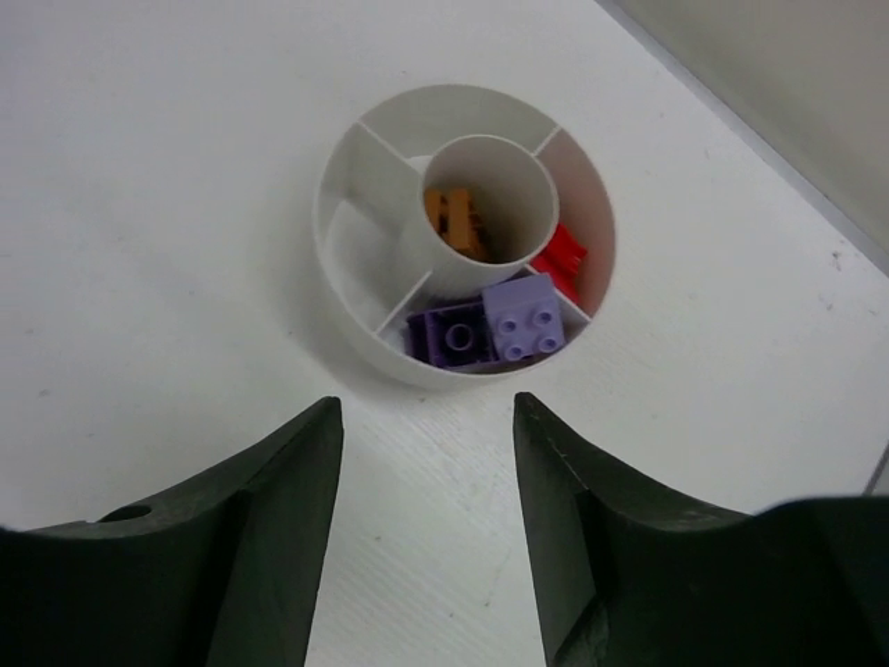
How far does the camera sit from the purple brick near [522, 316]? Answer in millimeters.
About 246 millimeters from the camera.
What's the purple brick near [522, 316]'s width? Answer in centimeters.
roughly 3.2 centimeters
